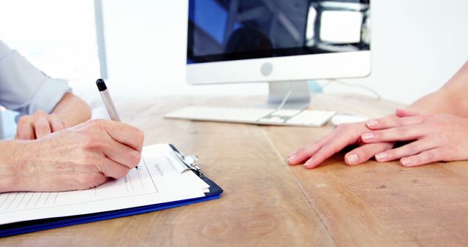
[request] Check which of the monitor stand at (292, 93) and the spot at pixel (445, 162) is farther from the camera. Tell me briefly.
[reply] Looks like the monitor stand at (292, 93).
[request] depth from camera for the black pen at (107, 101)
I need it in cm. Answer in a sentence.
[reply] Its depth is about 72.1 centimeters.
[request] The monitor stand at (292, 93) is how far from the white mouse at (347, 118)? I need it in cm. Answer in a sentence.
[reply] It's about 29.9 centimeters.
[request] What's the depth of the shirt cuff at (48, 95) in this frame? I need it in cm. Answer in a sentence.
[reply] I'd say 113.4 centimeters.
[request] Between the spot at pixel (459, 131) and the white mouse at (347, 118), which is nearer the lens? Tell me briefly.
[reply] Closer: the spot at pixel (459, 131)
[request] Tell me: the metal clipboard clip at (185, 161) or the white keyboard at (254, 115), which is nearer the camera? Tell me briefly.
[reply] The metal clipboard clip, by the look of it.
[request] Is the distance from the camera to the spot at pixel (88, 189) greater than the distance to the spot at pixel (430, 104)?
[reply] No
[request] Could you tell me how far apart the metal clipboard clip at (185, 161) and the white keyboard at (254, 115) really are? I need it in cm. Answer in a sentence.
[reply] It's about 40.2 centimeters.
